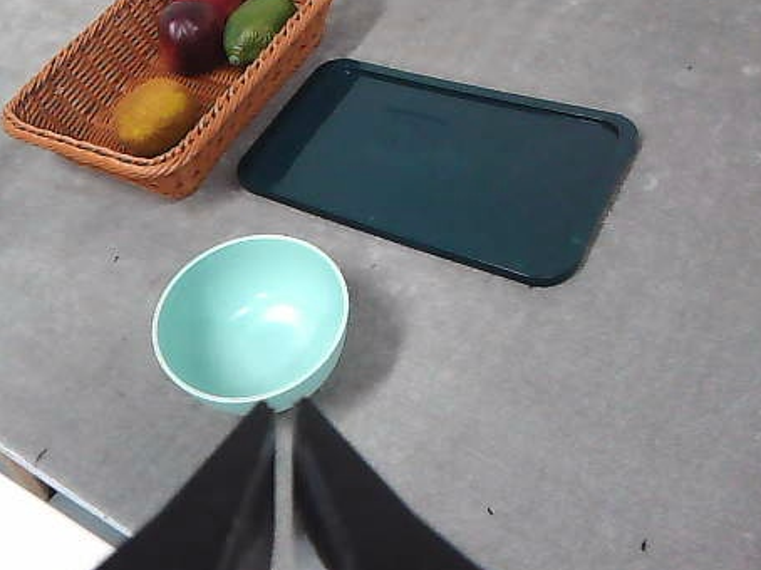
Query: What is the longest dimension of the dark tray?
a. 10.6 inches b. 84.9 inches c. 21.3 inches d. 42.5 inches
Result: a
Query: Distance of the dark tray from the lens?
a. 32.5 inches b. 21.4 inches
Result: b
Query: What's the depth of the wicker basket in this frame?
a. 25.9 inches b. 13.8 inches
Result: a
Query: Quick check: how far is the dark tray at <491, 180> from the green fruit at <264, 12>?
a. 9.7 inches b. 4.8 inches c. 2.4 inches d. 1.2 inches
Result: a
